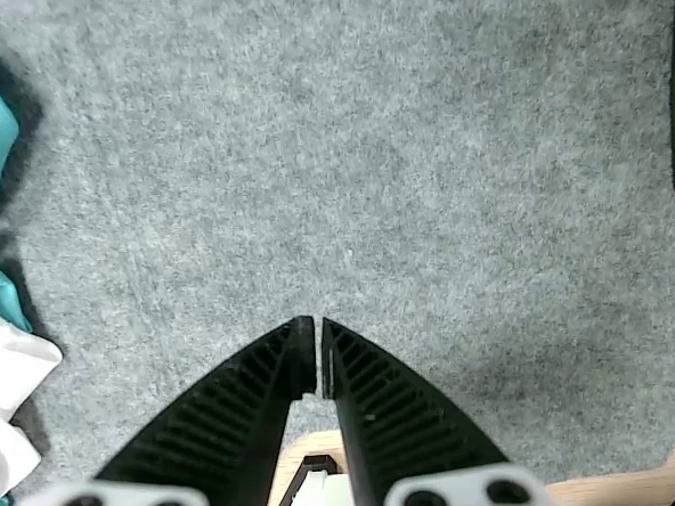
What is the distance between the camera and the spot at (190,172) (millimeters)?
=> 227 mm
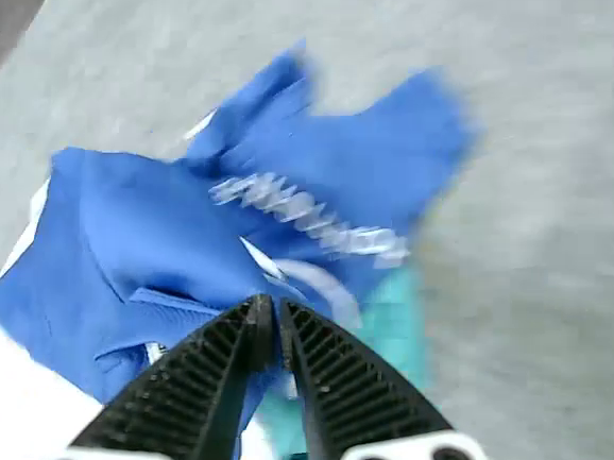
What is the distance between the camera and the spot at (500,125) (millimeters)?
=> 286 mm
